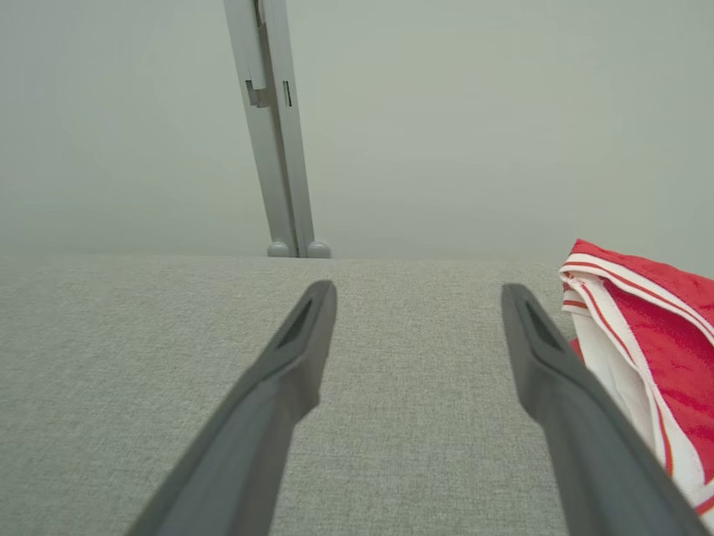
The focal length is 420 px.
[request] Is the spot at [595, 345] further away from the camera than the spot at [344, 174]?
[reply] Nope.
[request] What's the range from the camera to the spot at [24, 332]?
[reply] Around 345 millimetres.
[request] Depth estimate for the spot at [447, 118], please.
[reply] Around 617 millimetres.
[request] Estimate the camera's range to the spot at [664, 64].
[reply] Around 536 millimetres.
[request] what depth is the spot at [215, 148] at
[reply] Around 682 millimetres.
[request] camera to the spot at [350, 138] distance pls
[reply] Around 652 millimetres.
